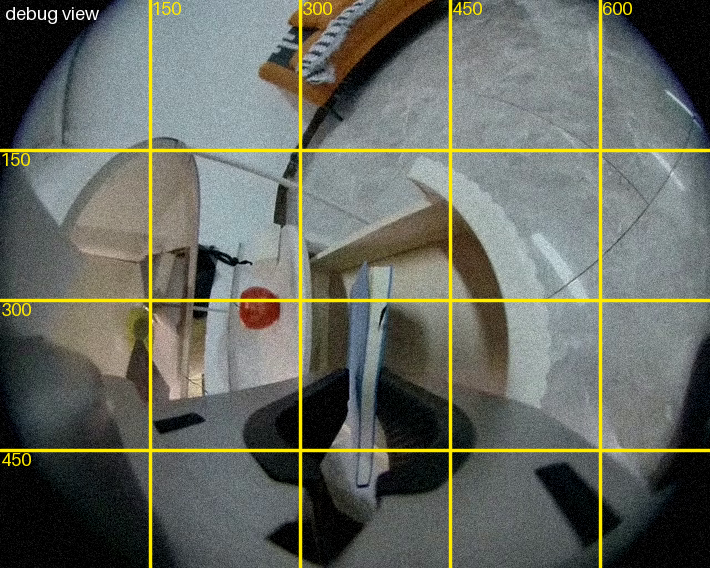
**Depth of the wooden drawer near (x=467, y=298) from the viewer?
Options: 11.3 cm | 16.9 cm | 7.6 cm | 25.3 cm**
16.9 cm

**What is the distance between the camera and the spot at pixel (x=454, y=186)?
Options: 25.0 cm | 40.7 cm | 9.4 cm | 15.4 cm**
9.4 cm

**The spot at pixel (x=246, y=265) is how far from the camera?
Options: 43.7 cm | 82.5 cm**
82.5 cm

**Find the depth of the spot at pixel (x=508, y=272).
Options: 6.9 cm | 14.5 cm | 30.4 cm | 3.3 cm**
6.9 cm

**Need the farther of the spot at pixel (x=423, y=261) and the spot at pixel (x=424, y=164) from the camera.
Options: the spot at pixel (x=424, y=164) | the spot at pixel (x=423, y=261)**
the spot at pixel (x=423, y=261)

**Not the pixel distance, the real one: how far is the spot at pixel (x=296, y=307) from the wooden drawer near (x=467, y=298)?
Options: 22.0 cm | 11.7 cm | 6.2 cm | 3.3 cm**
22.0 cm

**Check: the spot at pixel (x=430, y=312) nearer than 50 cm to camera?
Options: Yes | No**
Yes

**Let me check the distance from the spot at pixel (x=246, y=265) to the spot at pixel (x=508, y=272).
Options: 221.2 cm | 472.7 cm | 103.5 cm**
103.5 cm

